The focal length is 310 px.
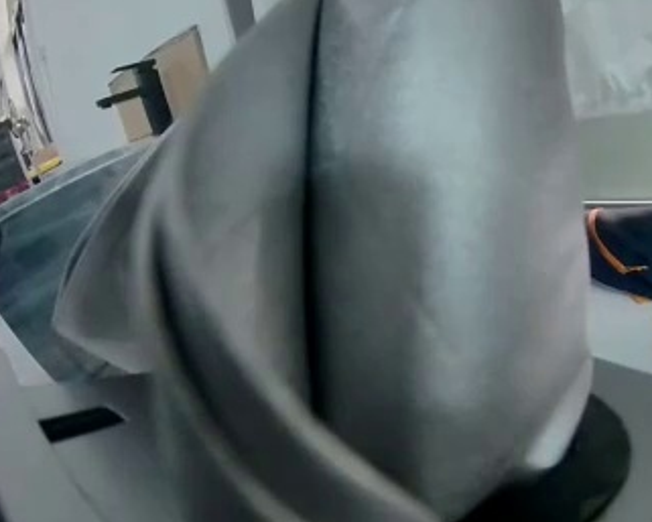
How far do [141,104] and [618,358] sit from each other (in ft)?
3.628

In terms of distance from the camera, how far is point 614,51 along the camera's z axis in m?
0.088

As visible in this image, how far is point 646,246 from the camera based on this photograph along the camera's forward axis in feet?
1.160

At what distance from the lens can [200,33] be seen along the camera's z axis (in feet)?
1.731

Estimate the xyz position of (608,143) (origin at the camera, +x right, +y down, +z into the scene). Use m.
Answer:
(0.508, -0.190, 0.378)

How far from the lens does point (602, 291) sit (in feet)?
1.327

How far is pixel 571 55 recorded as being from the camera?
0.106 metres

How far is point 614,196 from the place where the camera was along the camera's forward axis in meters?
0.430

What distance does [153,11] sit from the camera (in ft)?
1.880

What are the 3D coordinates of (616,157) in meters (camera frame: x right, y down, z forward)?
(0.532, -0.165, 0.384)

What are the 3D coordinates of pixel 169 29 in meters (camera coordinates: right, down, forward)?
(-0.394, -0.487, 0.574)

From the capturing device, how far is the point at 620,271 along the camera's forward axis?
370mm

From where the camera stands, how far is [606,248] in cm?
40.3
